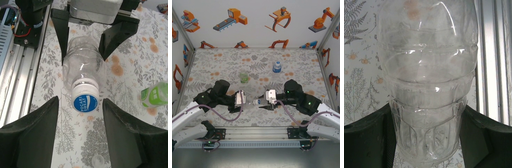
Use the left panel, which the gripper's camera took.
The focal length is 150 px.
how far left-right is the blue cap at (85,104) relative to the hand Maybe 5 mm to the right.
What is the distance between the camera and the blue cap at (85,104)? About 153 mm from the camera.
